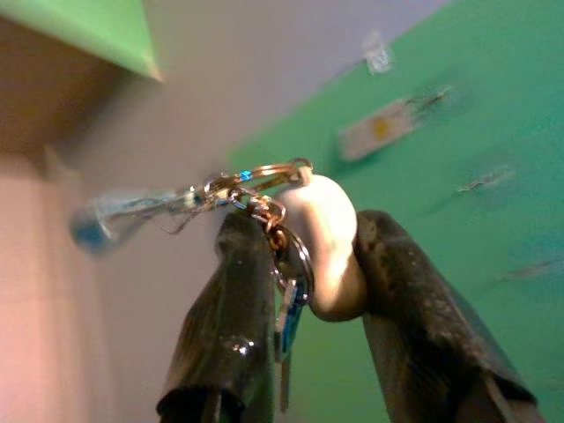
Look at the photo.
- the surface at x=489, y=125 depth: 34 cm
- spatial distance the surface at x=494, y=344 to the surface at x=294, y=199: 5 cm
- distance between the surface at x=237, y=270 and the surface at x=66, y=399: 94 cm
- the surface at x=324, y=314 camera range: 8 cm
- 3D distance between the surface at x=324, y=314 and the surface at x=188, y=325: 3 cm
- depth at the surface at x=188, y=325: 6 cm
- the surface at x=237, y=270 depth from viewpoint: 7 cm
